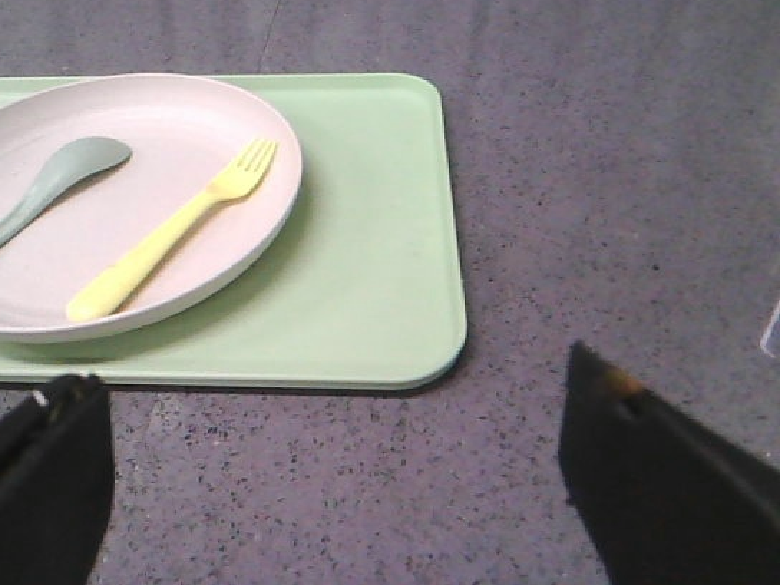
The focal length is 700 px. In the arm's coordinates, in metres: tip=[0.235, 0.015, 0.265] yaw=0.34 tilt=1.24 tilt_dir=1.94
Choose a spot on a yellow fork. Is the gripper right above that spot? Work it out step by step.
Yellow fork: at (237, 181)
Spot straight below the gripper: below the picture
Error right in the picture ≈ -0.063 m
Error up in the picture ≈ 0.267 m
Picture right, in the arm's axes = (cos(yaw), sin(yaw)) = (cos(0.34), sin(0.34)) = (0.943, 0.333)
Picture up, in the arm's axes = (-sin(yaw), cos(yaw)) = (-0.333, 0.943)
Move = error right × picture right + error up × picture up = -0.063 × (0.943, 0.333) + 0.267 × (-0.333, 0.943) = (-0.148, 0.231) m
New position = tip + move = (0.235, 0.015) + (-0.148, 0.231) = (0.087, 0.246) m
Distance to move = √((-0.148)² + 0.231²) = 0.274 m
Lined up (within 0.02 m)? 0.274 ≥ 0.02, so no
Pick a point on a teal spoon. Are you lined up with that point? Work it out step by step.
Teal spoon: at (83, 157)
Spot straight below the gripper: below the picture
Error right in the picture ≈ -0.155 m
Error up in the picture ≈ 0.283 m
Picture right, in the arm's axes = (cos(yaw), sin(yaw)) = (cos(0.34), sin(0.34)) = (0.943, 0.333)
Picture up, in the arm's axes = (-sin(yaw), cos(yaw)) = (-0.333, 0.943)
Move = error right × picture right + error up × picture up = -0.155 × (0.943, 0.333) + 0.283 × (-0.333, 0.943) = (-0.240, 0.215) m
New position = tip + move = (0.235, 0.015) + (-0.240, 0.215) = (-0.005, 0.230) m
Distance to move = √((-0.240)² + 0.215²) = 0.322 m
Lined up (within 0.02 m)? 0.322 ≥ 0.02, so no
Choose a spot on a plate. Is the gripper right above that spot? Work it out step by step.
Plate: at (185, 124)
Spot straight below the gripper: below the picture
Error right in the picture ≈ -0.102 m
Error up in the picture ≈ 0.328 m
Picture right, in the arm's axes = (cos(yaw), sin(yaw)) = (cos(0.34), sin(0.34)) = (0.943, 0.333)
Picture up, in the arm's axes = (-sin(yaw), cos(yaw)) = (-0.333, 0.943)
Move = error right × picture right + error up × picture up = -0.102 × (0.943, 0.333) + 0.328 × (-0.333, 0.943) = (-0.205, 0.275) m
New position = tip + move = (0.235, 0.015) + (-0.205, 0.275) = (0.030, 0.290) m
Distance to move = √((-0.205)² + 0.275²) = 0.343 m
Lined up (within 0.02 m)? 0.343 ≥ 0.02, so no
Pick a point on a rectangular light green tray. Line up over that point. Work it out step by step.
Rectangular light green tray: at (354, 306)
Spot straight below the gripper: below the picture
Error right in the picture ≈ 0.000 m
Error up in the picture ≈ 0.172 m
Picture right, in the arm's axes = (cos(yaw), sin(yaw)) = (cos(0.34), sin(0.34)) = (0.943, 0.333)
Picture up, in the arm's axes = (-sin(yaw), cos(yaw)) = (-0.333, 0.943)
Move = error right × picture right + error up × picture up = 0.000 × (0.943, 0.333) + 0.172 × (-0.333, 0.943) = (-0.057, 0.162) m
New position = tip + move = (0.235, 0.015) + (-0.057, 0.162) = (0.178, 0.177) m
Distance to move = √((-0.057)² + 0.162²) = 0.172 m
Already lined up (within 0.02 m)? 0.172 ≥ 0.02, so no
